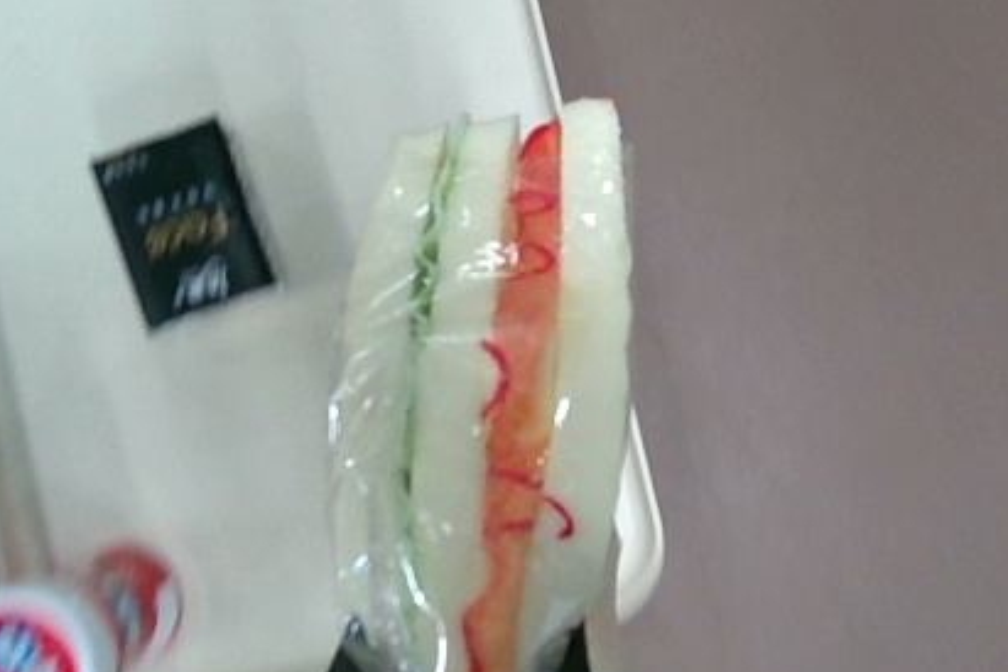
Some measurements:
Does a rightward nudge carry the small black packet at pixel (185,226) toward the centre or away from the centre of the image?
toward the centre

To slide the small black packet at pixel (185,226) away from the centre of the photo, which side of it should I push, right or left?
right

